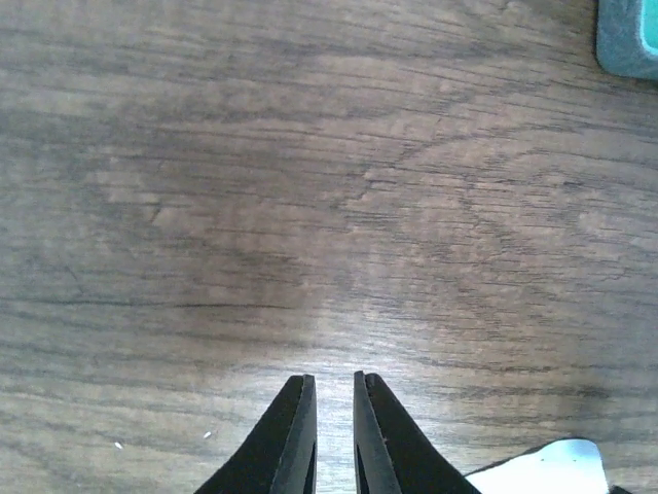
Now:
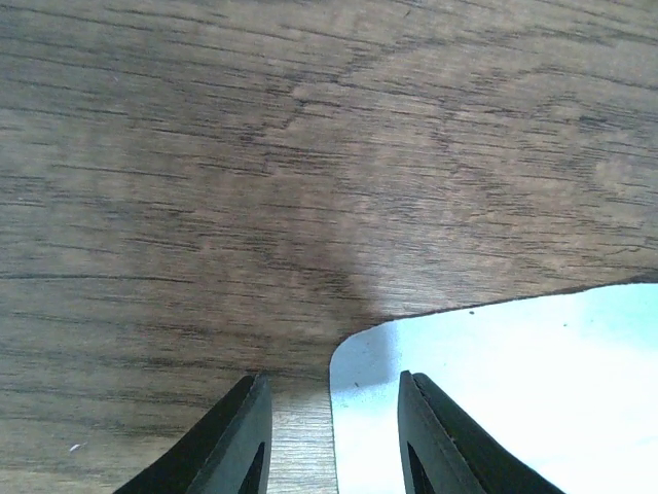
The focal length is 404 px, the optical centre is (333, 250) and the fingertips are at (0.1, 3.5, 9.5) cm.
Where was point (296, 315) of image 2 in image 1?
[367, 332]
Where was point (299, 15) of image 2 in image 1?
[368, 126]
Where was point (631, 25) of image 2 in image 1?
[593, 119]
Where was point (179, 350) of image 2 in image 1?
[284, 359]
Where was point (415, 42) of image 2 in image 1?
[445, 138]
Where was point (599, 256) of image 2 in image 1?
[589, 283]
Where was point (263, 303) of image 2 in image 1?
[344, 323]
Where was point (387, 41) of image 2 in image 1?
[426, 139]
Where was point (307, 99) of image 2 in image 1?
[374, 179]
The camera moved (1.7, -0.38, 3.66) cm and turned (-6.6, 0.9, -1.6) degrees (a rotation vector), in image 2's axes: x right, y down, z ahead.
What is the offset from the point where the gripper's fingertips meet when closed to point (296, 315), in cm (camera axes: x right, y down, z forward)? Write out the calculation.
Match in image 1: (367, 332)
Lens distortion: small
With the camera's turn undone = (367, 332) rotated by (6.6, -0.9, 1.6) degrees = (358, 285)
Disparity in x = 358 - 296 = 62 px
Pixels from centre = 358 - 333 = 25 px
Depth = (focal length * move right - pixels from centre * move ahead) / disparity = (404 * 1.7 - 25 * 3.66) / 62 = (686.8 - 91.5) / 62 = 595.3 / 62 = 9.6 cm
Right of the camera = (x - centre x) * depth / focal length = (296 - 333) * 9.6 / 404 = -0.9 cm
Down from the camera = (y - centre y) * depth / focal length = (315 - 250) * 9.6 / 404 = 1.5 cm
From the fingertips = (right, down, depth) - fingertips = (-0.9, 1.5, 9.6) - (0.1, 3.5, 9.5) = (-1.0, -2.0, 0.1) cm
Would closing now pinch that exact spot? maybe
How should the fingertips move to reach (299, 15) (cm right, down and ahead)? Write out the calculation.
Match in image 1: (368, 126)
Lens distortion: small
With the camera's turn undone = (368, 126) rotated by (6.6, -0.9, 1.6) degrees = (367, 74)
Disparity in x = 367 - 299 = 68 px
Pixels from centre = 367 - 333 = 34 px
Depth = (focal length * move right - pixels from centre * move ahead) / disparity = (404 * 1.7 - 34 * 3.66) / 68 = (686.8 - 124.44) / 68 = 562.36 / 68 = 8.3 cm
Right of the camera = (x - centre x) * depth / focal length = (299 - 333) * 8.3 / 404 = -0.7 cm
Down from the camera = (y - centre y) * depth / focal length = (15 - 250) * 8.3 / 404 = -4.8 cm
From the fingertips = (right, down, depth) - fingertips = (-0.7, -4.8, 8.3) - (0.1, 3.5, 9.5) = (-0.8, -8.3, -1.2) cm
Would closing now pinch that exact spot? no
